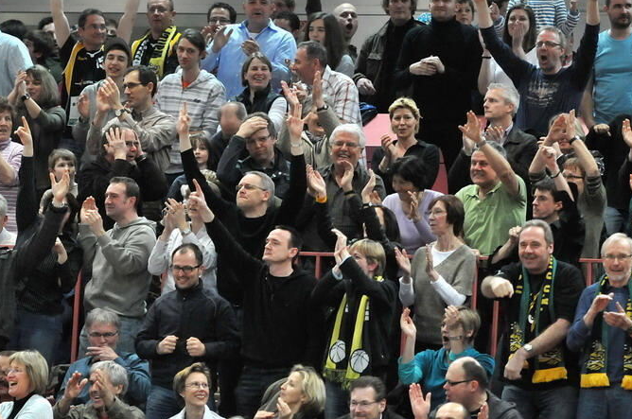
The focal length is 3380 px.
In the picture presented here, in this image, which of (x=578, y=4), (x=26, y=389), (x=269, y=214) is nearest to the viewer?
(x=26, y=389)

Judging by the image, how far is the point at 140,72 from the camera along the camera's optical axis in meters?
23.5

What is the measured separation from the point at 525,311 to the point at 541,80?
5192mm

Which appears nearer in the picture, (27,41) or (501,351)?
(501,351)

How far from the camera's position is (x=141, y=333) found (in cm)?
1954

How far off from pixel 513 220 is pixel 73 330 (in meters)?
2.82

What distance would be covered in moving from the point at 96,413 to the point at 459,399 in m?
2.37

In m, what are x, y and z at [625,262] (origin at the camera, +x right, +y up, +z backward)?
(1.68, -0.29, -18.37)

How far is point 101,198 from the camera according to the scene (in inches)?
866

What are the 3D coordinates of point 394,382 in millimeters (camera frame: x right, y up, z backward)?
(446, -990, -19360)

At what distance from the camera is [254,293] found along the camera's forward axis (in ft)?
63.8

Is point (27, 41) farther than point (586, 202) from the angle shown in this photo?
Yes

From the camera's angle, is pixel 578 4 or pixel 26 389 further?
pixel 578 4

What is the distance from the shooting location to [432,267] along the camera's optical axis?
19.2 meters

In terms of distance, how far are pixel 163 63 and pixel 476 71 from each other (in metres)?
2.69

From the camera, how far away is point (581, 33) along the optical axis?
3358cm

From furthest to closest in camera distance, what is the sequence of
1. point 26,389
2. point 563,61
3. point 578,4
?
point 578,4 → point 563,61 → point 26,389

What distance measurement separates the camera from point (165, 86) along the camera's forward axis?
24512 millimetres

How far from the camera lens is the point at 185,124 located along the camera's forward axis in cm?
2065

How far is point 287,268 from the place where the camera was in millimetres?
19544

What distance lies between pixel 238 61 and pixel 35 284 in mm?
5913

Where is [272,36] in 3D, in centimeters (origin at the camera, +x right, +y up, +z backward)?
(-33, 132, -2581)

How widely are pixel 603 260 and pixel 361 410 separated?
2.02 metres
